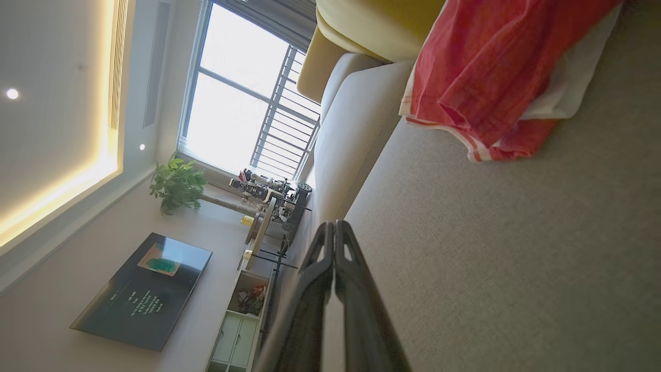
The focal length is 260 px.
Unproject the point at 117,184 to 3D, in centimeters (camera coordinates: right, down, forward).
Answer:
(-269.7, -2.0, 319.6)

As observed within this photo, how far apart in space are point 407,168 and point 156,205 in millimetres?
3827

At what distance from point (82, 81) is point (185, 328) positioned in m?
2.494

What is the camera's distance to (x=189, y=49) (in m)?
3.180

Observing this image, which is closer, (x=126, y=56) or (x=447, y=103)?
(x=447, y=103)

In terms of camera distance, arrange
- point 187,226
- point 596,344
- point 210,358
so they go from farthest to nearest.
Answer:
1. point 187,226
2. point 210,358
3. point 596,344

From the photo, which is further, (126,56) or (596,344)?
(126,56)

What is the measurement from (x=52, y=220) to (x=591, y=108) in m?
3.693

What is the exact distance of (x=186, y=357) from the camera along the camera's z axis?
85.18 inches

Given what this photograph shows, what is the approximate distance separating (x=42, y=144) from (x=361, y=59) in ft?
9.236

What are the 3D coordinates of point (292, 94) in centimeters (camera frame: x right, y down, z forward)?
(-53.7, -131.5, 370.2)

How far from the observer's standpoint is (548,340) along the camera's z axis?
127 mm

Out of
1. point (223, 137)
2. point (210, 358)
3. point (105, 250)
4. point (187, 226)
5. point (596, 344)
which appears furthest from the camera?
point (223, 137)

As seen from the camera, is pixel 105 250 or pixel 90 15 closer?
pixel 90 15

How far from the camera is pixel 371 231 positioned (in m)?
0.344

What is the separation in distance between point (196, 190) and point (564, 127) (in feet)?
12.296

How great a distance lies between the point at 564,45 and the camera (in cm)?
13.9

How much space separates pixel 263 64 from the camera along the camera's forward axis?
11.543 feet

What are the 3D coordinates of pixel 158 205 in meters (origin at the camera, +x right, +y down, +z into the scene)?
(-2.247, 0.259, 3.322)

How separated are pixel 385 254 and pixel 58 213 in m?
3.439

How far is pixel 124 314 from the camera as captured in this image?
2.147 metres

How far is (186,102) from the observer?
3652mm

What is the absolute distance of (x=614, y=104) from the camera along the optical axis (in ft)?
0.426
